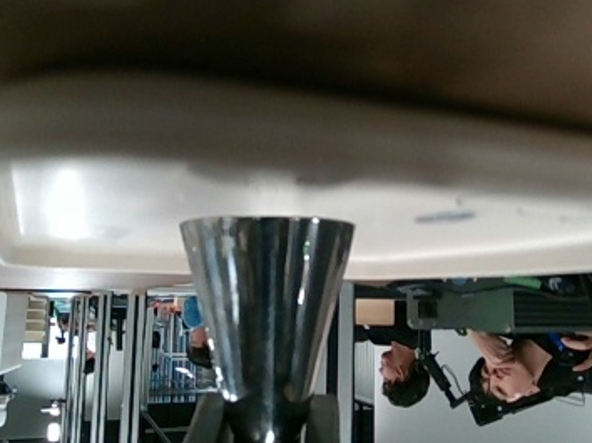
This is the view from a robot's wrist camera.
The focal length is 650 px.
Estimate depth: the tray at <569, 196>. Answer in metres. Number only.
0.118
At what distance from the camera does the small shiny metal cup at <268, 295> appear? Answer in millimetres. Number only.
135
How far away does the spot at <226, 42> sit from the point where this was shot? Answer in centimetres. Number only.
8.1
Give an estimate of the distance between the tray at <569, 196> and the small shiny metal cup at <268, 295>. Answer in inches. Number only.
2.4
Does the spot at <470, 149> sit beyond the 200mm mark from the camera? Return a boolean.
false
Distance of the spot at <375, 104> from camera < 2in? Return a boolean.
false
